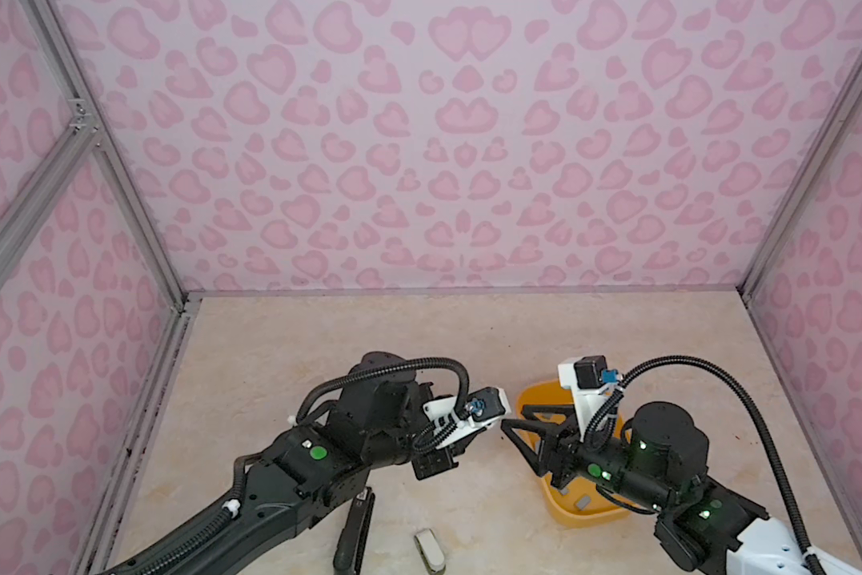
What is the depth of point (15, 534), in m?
0.813
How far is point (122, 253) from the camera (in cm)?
109.2
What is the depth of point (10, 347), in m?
0.805
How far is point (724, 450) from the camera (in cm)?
100.0
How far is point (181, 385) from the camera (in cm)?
110.1
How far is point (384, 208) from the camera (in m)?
1.123
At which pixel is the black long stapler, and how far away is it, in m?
(353, 536), 0.868 m
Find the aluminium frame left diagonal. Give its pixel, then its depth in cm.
(82, 133), 91.5 cm
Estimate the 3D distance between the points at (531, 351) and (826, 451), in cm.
53.9
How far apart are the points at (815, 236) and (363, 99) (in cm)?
82.8
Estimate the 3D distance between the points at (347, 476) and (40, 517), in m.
0.595
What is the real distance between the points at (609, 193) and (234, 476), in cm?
85.9
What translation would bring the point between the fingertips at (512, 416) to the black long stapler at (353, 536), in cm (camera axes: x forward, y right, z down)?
11.7, -21.5, 18.7
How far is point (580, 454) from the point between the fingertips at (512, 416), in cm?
10.9
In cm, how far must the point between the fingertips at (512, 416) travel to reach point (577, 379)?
12.0
